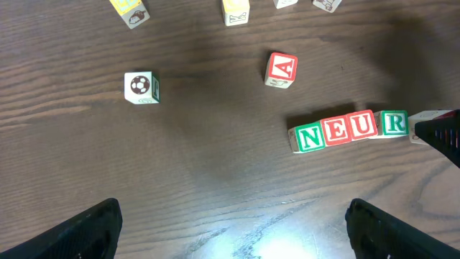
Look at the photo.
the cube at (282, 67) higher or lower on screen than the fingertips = higher
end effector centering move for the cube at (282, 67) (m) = 0.056 right; 0.021 up
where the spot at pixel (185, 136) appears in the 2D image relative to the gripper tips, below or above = above
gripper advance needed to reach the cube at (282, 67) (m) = 0.194
